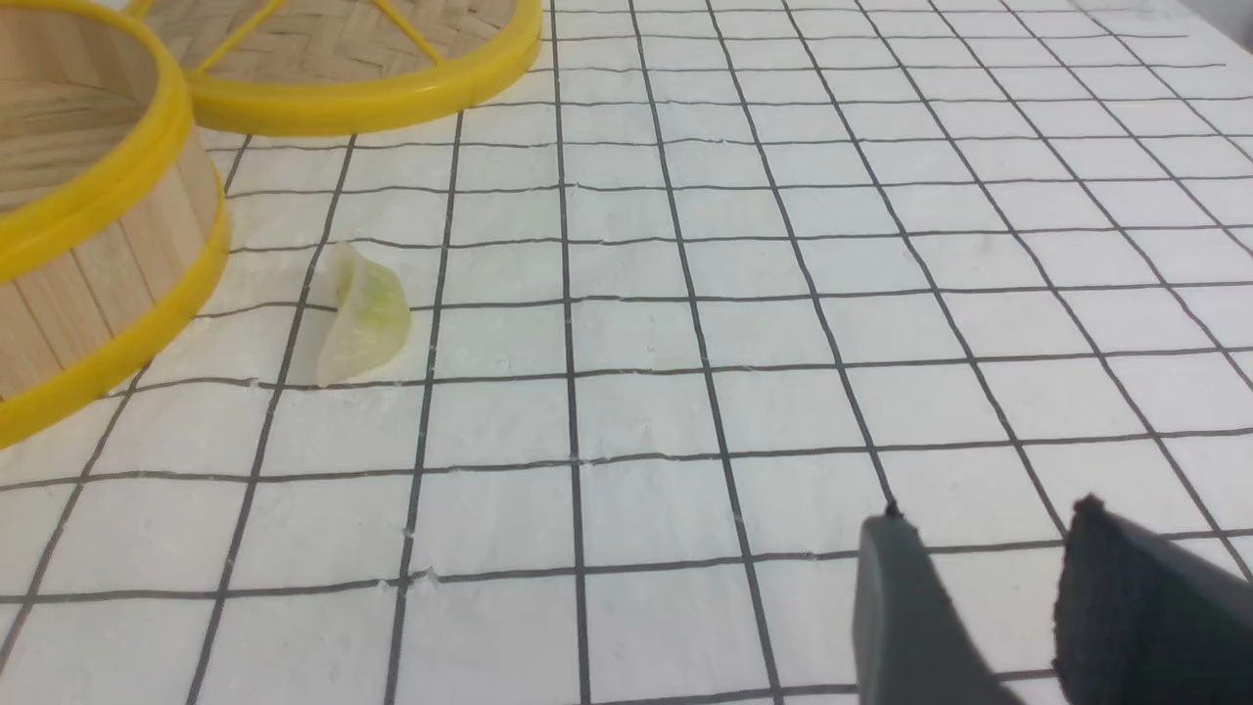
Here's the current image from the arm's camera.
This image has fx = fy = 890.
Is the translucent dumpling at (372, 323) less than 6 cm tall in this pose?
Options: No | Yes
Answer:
Yes
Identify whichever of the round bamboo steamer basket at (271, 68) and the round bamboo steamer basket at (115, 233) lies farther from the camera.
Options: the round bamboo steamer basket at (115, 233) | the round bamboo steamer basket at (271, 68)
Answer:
the round bamboo steamer basket at (271, 68)
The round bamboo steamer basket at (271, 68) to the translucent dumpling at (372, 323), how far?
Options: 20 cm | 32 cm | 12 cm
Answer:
20 cm
